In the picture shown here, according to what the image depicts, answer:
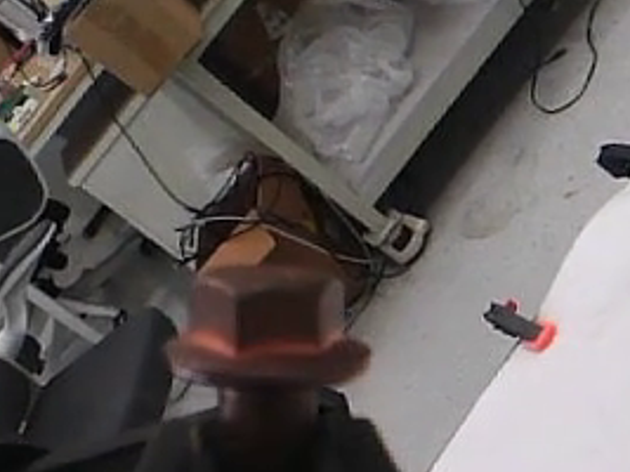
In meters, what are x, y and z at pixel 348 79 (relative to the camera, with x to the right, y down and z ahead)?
(0.066, -0.311, 2.273)

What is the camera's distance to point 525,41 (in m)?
2.265

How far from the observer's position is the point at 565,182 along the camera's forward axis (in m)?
1.871

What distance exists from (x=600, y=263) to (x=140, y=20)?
141.2 cm

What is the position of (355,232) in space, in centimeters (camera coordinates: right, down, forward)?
(7.7, -0.7, 223.1)

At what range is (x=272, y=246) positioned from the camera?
2229 millimetres

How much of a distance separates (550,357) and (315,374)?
548mm

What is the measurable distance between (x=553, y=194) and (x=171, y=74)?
69.3 cm

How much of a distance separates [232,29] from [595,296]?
181.9 centimetres

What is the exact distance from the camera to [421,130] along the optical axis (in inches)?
85.71

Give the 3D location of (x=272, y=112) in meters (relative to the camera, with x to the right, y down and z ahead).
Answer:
(-0.087, -0.256, 2.372)

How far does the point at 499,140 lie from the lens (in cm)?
211.5

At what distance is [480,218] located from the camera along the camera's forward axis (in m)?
2.006

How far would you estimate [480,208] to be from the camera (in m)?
2.028

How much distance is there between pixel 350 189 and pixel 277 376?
2050 mm

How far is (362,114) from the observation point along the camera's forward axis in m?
2.258

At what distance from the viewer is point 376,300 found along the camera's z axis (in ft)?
6.994

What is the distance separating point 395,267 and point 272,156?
31.4cm
